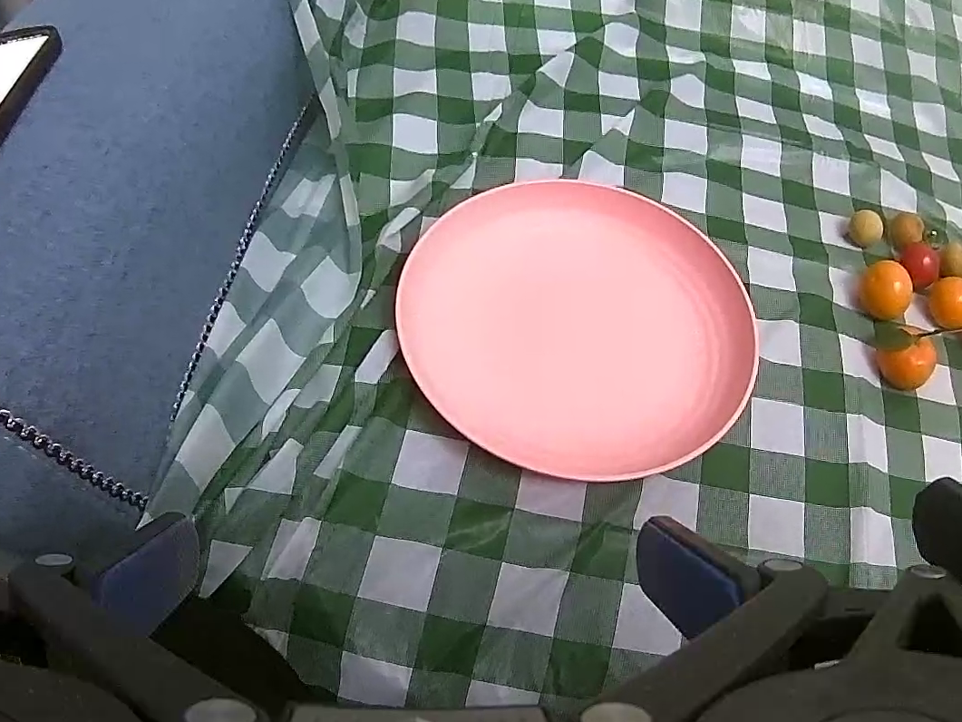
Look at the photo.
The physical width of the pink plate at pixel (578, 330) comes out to 0.196 m.
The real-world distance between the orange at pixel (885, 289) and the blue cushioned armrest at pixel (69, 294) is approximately 0.446 m.
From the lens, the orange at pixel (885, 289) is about 0.352 m away.
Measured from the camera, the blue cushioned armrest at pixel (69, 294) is 0.238 m away.
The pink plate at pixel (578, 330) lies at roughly 0.366 m from the camera.
